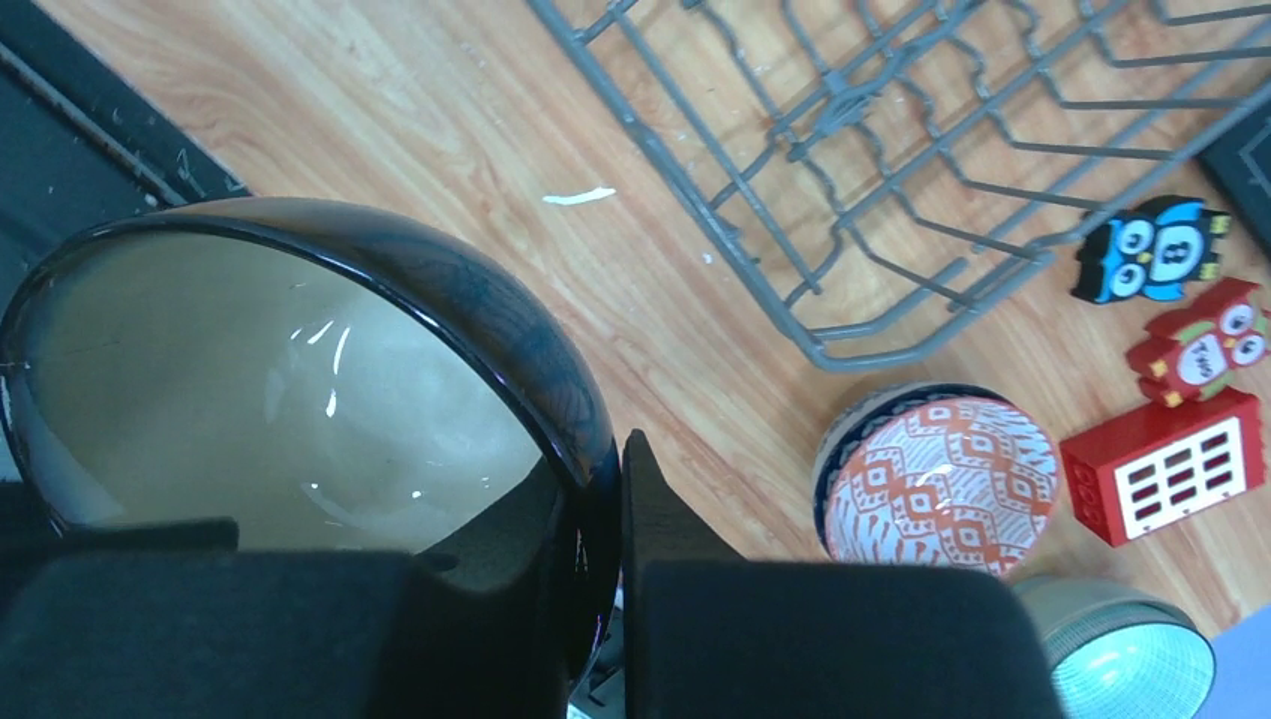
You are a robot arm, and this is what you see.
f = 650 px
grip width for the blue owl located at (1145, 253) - 6.6 centimetres
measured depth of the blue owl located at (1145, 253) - 33.6 centimetres
